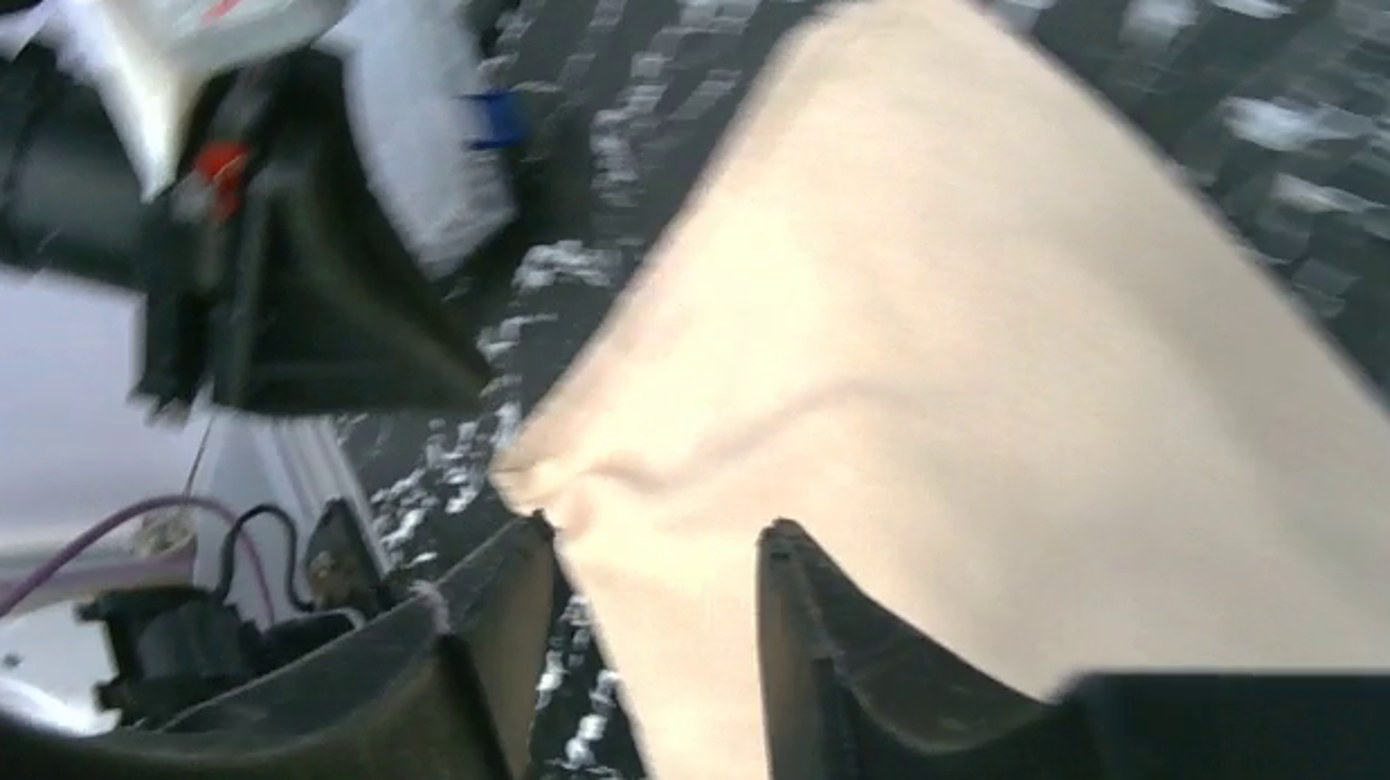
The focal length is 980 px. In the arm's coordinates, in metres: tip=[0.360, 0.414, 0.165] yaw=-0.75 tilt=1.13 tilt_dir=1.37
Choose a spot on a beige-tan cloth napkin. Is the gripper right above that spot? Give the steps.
Beige-tan cloth napkin: pixel (952, 354)
Where the gripper would land: (1088, 490)
Error right in the picture ≈ -0.039 m
Error up in the picture ≈ 0.037 m
Picture right, in the arm's axes = (cos(yaw), sin(yaw)) = (cos(-0.75), sin(-0.75)) = (0.732, -0.682)
Picture up, in the arm's axes = (-sin(yaw), cos(yaw)) = (0.682, 0.732)
Move = error right × picture right + error up × picture up = -0.039 × (0.732, -0.682) + 0.037 × (0.682, 0.732) = (-0.003, 0.054) m
Goal = tip + move = (0.360, 0.414) + (-0.003, 0.054) = (0.357, 0.468) m
Length of the move = √((-0.003)² + 0.054²) = 0.054 m
Lined up (within 0.02 m)? 0.054 ≥ 0.02, so no
